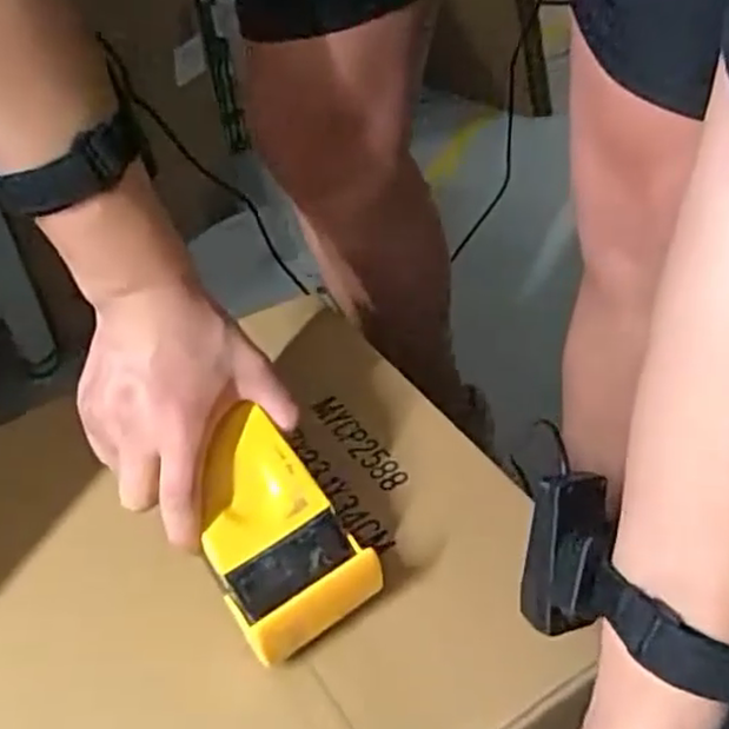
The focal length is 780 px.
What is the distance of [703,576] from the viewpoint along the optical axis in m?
0.295

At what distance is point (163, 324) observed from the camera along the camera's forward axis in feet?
1.356

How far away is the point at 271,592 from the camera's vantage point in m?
0.405

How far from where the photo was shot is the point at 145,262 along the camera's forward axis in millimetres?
405

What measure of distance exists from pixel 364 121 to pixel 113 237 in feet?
0.737

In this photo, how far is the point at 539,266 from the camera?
0.865 m

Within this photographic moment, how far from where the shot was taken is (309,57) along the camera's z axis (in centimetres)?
50.6

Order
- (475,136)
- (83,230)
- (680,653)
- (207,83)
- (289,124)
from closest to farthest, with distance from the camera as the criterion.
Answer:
(680,653) < (83,230) < (289,124) < (475,136) < (207,83)

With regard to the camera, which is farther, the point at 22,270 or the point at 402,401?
the point at 22,270

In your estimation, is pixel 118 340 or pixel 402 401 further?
pixel 402 401

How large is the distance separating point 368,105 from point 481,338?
0.415 metres

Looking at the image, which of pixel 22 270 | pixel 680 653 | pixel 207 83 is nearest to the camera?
pixel 680 653

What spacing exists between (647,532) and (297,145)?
1.155 feet

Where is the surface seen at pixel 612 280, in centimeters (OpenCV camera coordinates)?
(15.8, -5.3, 49.7)

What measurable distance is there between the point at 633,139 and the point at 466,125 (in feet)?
1.315

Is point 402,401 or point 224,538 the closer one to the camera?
point 224,538

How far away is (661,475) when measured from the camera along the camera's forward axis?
0.311m

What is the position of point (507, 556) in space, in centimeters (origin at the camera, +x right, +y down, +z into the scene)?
(8.3, 11.2, 45.8)

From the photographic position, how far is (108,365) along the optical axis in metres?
0.413

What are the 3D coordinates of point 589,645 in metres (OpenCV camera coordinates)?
(0.116, 0.146, 0.406)

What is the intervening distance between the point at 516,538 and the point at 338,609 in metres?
0.124

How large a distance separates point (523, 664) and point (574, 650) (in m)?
0.027

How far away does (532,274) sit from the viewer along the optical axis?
2.857 ft
